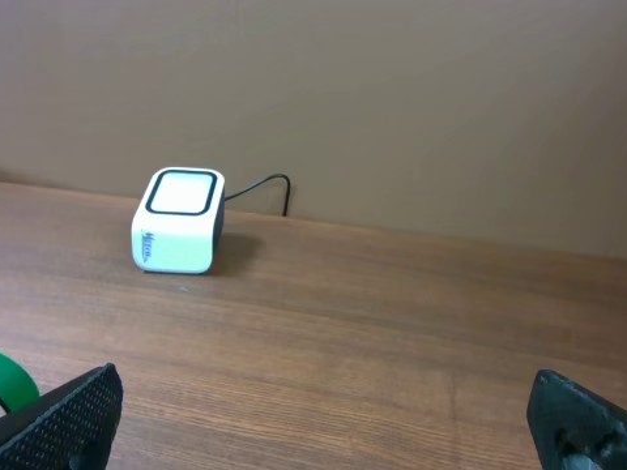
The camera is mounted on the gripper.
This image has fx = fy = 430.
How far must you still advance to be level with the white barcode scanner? about 14.3 inches
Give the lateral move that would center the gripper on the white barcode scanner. left: 6.5 inches
